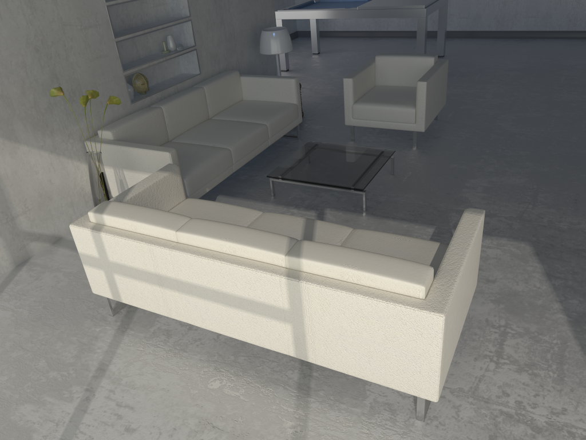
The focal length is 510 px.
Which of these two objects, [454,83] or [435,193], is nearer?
[435,193]

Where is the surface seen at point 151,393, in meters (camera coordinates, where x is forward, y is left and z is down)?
(2.33, 0.65, 0.80)

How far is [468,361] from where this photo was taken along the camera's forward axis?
2.33 meters

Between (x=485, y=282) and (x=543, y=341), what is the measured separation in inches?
19.4

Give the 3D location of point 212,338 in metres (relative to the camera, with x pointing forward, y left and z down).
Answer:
(2.61, 0.42, 0.61)

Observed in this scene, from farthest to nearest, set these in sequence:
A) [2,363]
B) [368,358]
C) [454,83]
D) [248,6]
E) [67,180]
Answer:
[454,83] > [248,6] > [67,180] > [2,363] > [368,358]

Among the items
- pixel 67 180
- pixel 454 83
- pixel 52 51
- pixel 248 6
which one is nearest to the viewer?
pixel 52 51

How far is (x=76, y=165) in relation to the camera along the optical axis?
3682 mm

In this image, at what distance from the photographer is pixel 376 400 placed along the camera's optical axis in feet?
7.17

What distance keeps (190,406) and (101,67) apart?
2.63 meters

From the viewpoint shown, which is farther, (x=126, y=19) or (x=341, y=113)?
(x=341, y=113)

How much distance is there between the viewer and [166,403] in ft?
7.46

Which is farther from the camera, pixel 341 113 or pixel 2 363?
pixel 341 113

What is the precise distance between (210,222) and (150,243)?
11.8 inches

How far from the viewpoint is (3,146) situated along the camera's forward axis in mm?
3179

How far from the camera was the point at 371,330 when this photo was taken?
6.35ft

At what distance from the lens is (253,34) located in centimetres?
542

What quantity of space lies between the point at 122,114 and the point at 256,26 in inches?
83.7

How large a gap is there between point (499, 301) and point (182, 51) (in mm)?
3344

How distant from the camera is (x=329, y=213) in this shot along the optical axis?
3633mm

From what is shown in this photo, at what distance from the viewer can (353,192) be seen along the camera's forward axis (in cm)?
358

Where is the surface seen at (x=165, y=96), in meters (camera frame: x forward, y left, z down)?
(4.38, 1.10, -1.06)

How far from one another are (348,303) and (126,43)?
3274mm
